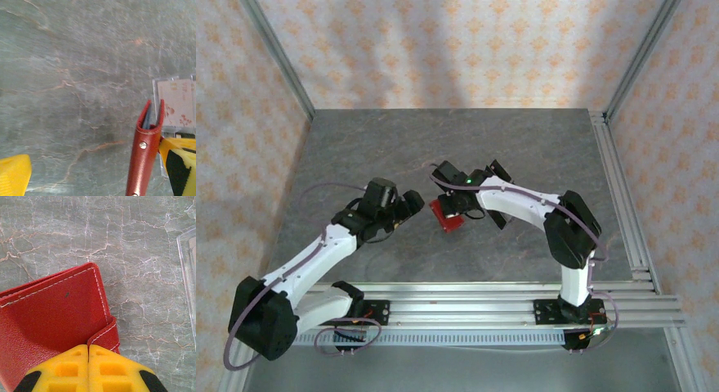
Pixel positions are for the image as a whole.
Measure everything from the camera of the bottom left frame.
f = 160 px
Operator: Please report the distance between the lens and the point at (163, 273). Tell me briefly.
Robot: Close to 16.1 centimeters.
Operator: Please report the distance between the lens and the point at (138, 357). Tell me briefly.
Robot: Close to 16.9 centimeters.
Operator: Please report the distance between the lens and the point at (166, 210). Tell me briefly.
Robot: Close to 15.6 centimeters.
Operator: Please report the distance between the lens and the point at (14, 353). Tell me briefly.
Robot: Close to 7.9 centimeters.
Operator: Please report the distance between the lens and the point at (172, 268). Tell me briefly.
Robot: Close to 16.0 centimeters.
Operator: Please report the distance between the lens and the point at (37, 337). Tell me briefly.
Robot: Close to 8.3 centimeters.
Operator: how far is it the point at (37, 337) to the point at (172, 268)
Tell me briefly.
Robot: Close to 13.9 centimeters.
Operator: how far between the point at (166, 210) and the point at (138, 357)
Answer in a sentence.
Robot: I get 15.0 centimeters.
